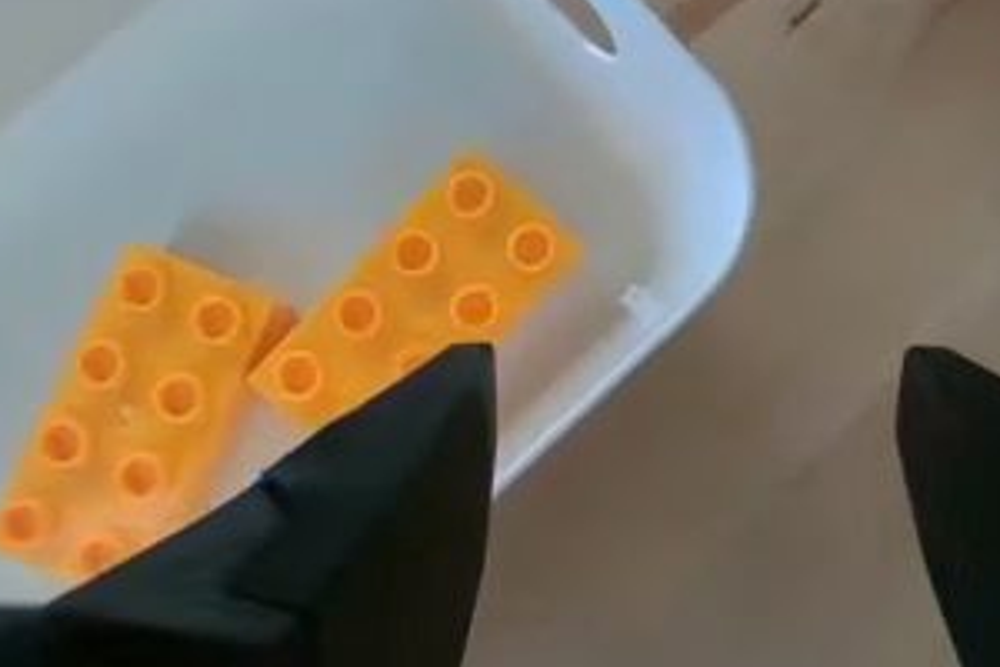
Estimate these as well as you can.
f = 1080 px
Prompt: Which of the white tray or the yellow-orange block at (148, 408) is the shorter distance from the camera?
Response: The yellow-orange block.

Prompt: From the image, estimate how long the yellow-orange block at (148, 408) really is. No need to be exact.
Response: 0.06 m.

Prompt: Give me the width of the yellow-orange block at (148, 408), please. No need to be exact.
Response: 0.03 m.

